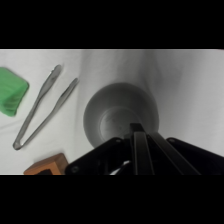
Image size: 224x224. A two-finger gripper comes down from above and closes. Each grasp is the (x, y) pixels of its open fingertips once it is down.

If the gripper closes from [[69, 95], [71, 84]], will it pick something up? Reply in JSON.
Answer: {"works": false, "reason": "too_narrow"}

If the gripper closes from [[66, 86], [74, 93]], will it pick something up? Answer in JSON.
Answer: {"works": true}

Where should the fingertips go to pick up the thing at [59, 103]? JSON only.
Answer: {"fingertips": [[59, 94], [68, 101]]}

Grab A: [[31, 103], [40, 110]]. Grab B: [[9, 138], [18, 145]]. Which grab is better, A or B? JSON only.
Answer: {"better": "A", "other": "finger_hits_object"}

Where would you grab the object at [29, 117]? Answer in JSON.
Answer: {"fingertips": [[30, 104], [40, 110]]}

